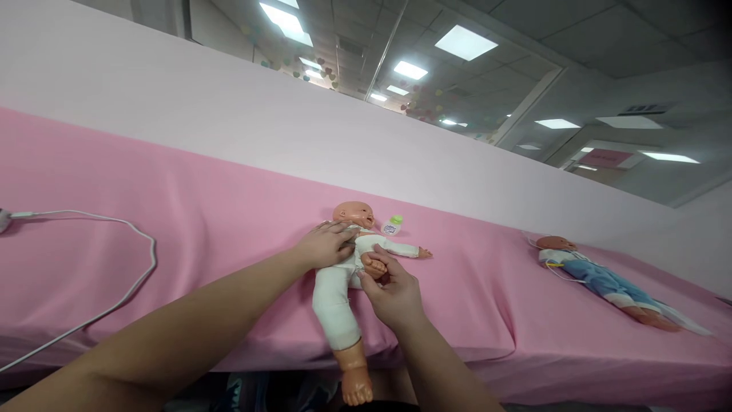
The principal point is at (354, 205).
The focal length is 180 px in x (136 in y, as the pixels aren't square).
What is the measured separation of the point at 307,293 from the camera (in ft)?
1.115

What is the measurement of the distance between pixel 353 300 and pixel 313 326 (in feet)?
0.284

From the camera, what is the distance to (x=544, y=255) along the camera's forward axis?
87.0 centimetres

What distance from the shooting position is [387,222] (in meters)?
0.598

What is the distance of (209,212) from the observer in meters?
0.471

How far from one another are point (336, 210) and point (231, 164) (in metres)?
0.597

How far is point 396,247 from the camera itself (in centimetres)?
50.5

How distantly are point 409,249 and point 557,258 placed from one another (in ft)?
2.938

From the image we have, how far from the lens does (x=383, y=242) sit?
373 mm

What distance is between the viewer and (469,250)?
67.1 centimetres

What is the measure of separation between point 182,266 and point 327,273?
0.855ft

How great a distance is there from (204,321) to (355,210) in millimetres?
384

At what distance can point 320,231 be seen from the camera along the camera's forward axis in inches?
15.05

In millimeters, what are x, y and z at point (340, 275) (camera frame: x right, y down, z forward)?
(-25, 168, 330)

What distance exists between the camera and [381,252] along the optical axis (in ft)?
1.100

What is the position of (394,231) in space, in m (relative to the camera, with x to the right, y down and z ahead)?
(0.134, 0.113, 0.604)

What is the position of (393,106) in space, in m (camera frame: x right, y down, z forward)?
(1.147, -3.786, 5.275)

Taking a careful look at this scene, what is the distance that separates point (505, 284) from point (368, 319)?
1.553ft
